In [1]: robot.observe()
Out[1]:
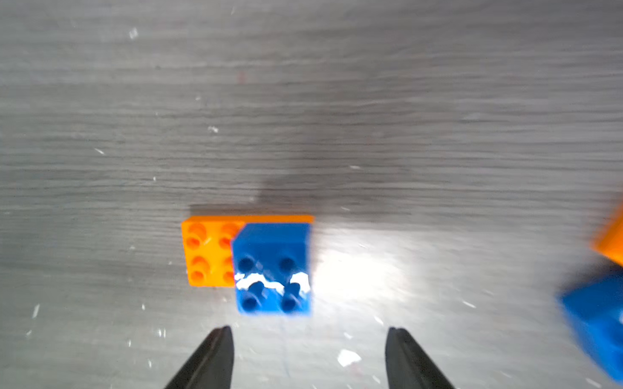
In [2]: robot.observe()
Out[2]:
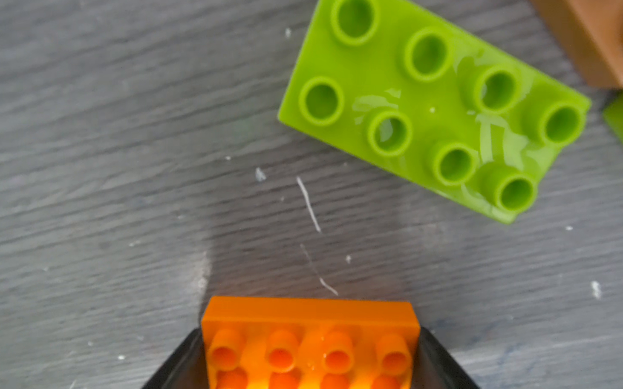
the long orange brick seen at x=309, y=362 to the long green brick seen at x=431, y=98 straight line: 3 inches
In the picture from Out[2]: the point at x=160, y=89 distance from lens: 3 inches
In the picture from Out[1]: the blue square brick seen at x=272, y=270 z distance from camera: 5 inches
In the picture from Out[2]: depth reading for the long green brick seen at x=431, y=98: 2 inches
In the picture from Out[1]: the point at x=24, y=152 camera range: 6 inches
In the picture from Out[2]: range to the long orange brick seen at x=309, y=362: 3 inches
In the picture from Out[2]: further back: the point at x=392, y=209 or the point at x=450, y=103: the point at x=392, y=209
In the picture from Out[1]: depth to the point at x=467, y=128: 5 inches
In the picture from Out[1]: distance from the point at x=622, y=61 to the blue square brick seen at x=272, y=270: 6 inches
